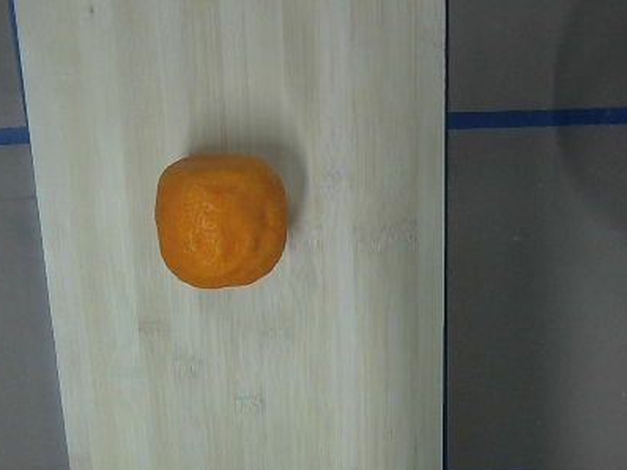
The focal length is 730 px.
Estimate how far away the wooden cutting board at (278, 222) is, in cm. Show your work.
Actual size ≈ 24.1 cm
Endpoints: (42, 226), (442, 220)
Apparent size = sqrt((442 - 42)^2 + (226 - 220)^2) = 400 px
Distance from the camera = focal length * actual size / apparent size = 730 * 24.1 / 400 = 44.0 cm
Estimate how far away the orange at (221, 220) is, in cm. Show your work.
Actual size ≈ 7.1 cm
Endpoints: (221, 155), (221, 287)
Apparent size = 287 - 155 = 132 px
Distance from the camera = focal length * actual size / apparent size = 730 * 7.1 / 132 = 39.3 cm
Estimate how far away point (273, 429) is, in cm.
47.2
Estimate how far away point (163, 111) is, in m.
0.425
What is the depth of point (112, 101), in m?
0.423
